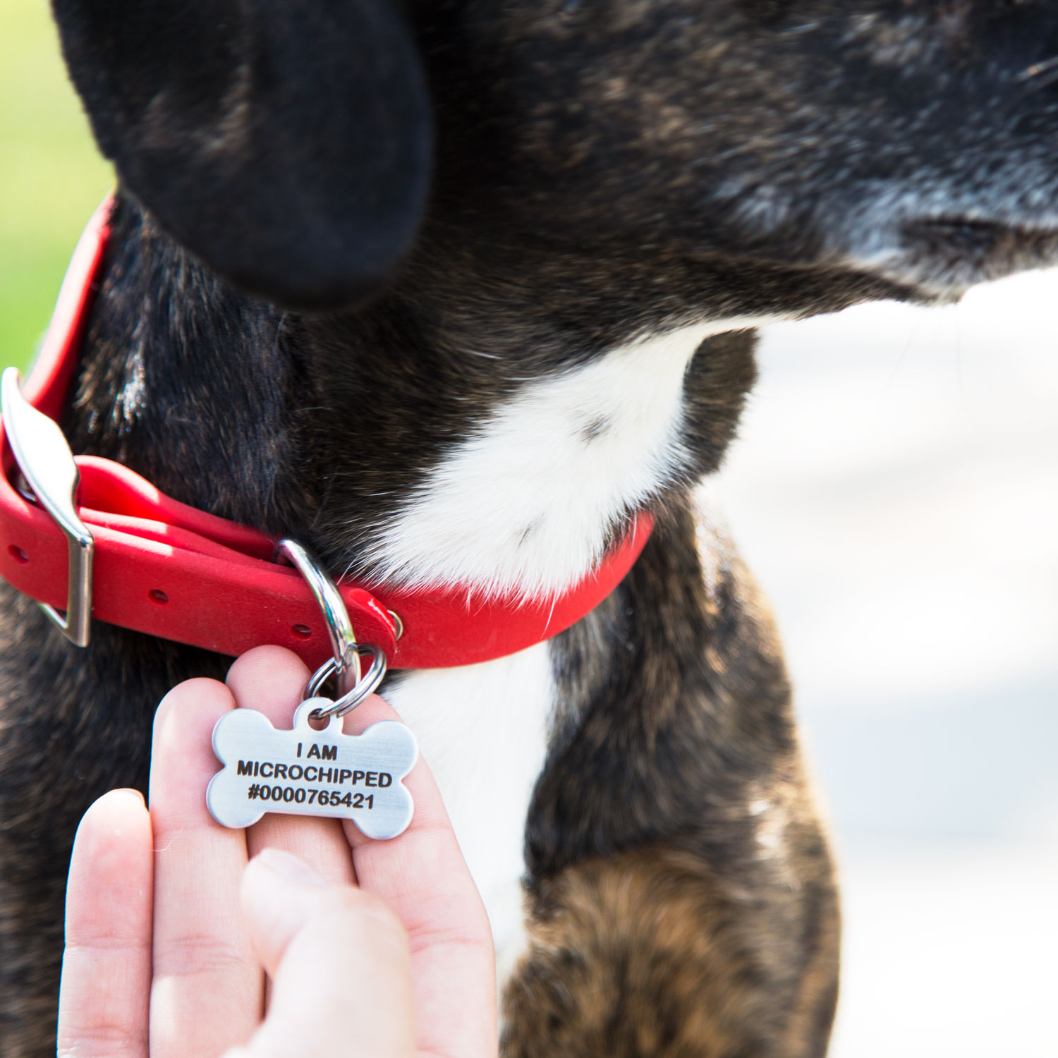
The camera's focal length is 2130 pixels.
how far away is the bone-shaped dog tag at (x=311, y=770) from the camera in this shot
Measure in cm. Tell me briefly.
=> Approximately 40.2 cm.
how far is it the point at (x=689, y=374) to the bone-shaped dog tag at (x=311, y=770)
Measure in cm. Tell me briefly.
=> Estimated: 12.4 cm.
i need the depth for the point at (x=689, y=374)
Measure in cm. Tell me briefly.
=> 46.0 cm, roughly.
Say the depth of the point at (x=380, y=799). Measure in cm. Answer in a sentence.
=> It's roughly 40.3 cm from the lens.
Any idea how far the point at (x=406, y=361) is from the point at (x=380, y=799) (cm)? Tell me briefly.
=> Roughly 8.9 cm in a straight line.
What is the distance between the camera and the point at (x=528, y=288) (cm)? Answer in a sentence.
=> I'd estimate 42.3 cm.
